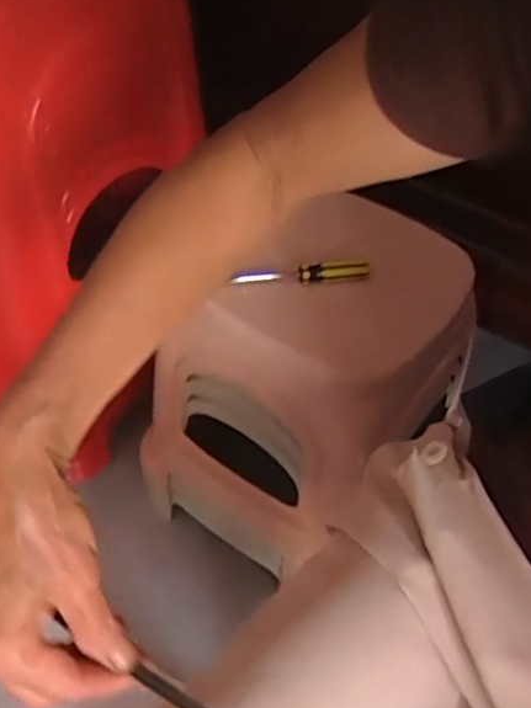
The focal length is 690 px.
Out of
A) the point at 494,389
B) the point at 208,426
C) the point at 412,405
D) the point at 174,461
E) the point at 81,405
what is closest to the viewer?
the point at 81,405

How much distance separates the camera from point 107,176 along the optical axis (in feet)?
2.597

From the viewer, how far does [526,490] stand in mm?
368

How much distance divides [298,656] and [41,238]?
22.58 inches

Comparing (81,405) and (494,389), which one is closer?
(81,405)

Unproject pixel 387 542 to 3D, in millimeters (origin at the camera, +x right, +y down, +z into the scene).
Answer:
(71, 110, 404)

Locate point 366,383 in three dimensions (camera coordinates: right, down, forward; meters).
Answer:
(0.088, 0.026, 0.602)

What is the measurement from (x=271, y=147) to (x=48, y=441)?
18.6cm

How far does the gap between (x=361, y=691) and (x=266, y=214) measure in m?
0.255

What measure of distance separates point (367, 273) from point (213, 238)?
1.174ft

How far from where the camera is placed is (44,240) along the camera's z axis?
77.7 centimetres

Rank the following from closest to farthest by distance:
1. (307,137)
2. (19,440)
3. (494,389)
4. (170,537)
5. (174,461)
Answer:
(19,440), (307,137), (494,389), (174,461), (170,537)

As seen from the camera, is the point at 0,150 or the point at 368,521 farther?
the point at 0,150

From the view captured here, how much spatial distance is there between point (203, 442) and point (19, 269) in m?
0.288

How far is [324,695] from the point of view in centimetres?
34.9

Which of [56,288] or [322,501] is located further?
[56,288]

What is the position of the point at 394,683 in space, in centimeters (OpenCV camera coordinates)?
(6.9, 17.6, 36.9)

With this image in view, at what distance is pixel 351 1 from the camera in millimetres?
1045

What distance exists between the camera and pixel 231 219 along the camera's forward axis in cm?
36.2

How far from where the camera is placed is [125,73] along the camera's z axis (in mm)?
747

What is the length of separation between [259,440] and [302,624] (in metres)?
0.351

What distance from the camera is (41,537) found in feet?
0.918

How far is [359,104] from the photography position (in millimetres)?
318
